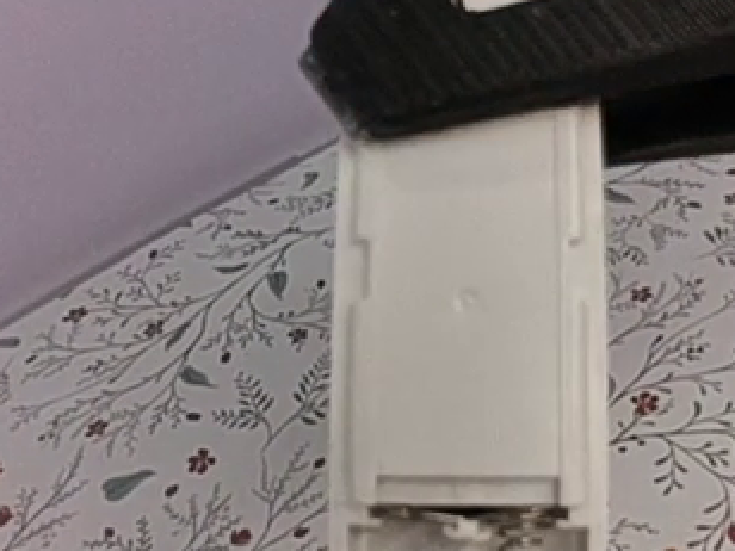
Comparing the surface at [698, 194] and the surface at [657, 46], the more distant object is the surface at [698, 194].
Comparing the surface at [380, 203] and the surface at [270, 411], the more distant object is the surface at [270, 411].
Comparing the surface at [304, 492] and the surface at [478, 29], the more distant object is the surface at [304, 492].
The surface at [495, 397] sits 8.1 cm from the camera.
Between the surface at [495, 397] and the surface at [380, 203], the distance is 2.4 cm.
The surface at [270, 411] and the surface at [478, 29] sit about 39.8 cm from each other.
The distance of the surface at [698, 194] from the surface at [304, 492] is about 35.0 cm.
